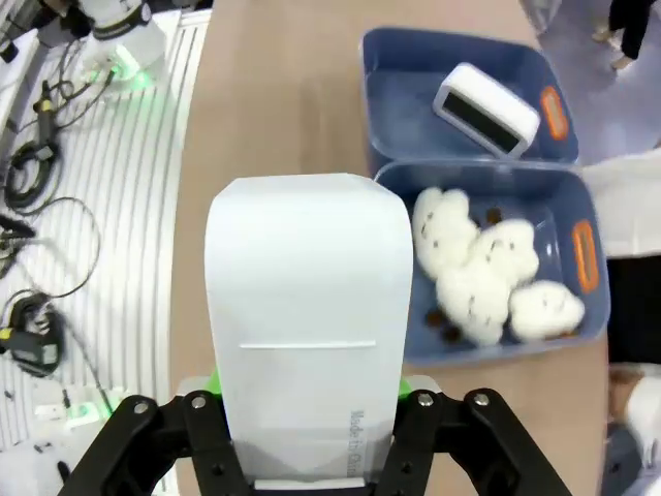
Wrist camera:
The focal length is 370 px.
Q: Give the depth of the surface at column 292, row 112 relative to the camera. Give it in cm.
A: 48.9 cm
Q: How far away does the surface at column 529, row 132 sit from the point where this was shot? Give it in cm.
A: 39.7 cm
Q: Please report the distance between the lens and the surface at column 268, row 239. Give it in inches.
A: 3.1 in
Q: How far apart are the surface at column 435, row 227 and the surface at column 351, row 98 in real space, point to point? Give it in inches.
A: 9.1 in
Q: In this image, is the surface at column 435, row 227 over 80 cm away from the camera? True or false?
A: false
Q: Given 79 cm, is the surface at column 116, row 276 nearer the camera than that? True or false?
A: true
